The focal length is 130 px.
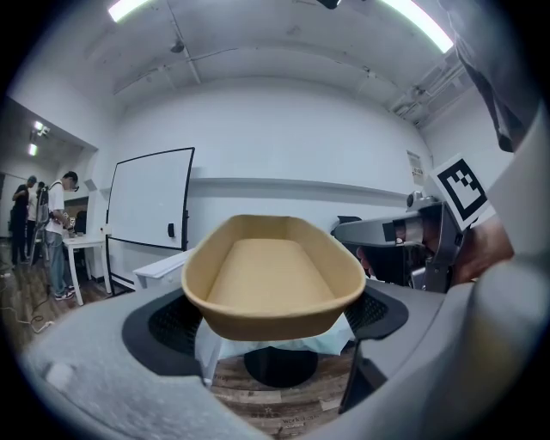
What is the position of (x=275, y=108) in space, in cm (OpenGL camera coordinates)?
(0.2, 128.6, -125.6)

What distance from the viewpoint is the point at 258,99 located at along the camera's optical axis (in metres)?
1.254

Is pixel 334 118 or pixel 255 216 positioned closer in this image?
pixel 255 216

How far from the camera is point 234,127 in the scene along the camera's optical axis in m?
1.207

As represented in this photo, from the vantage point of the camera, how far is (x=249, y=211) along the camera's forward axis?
1289mm

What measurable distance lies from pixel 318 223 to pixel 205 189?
1250 millimetres

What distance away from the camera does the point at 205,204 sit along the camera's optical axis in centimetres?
126.3

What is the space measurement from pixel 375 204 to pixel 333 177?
2.354ft

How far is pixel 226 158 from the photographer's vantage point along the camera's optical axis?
1176mm

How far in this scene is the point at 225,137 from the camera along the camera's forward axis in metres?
1.193

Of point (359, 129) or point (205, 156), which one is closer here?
point (205, 156)

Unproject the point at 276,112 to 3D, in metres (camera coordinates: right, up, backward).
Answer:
(0.012, 1.226, -1.253)

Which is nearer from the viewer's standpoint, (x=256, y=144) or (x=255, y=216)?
(x=255, y=216)

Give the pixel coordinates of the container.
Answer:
(273, 276)

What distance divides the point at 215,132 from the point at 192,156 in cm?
43.7

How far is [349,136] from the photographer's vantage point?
1290mm

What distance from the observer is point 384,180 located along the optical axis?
1284 mm

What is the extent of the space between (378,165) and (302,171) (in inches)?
40.56
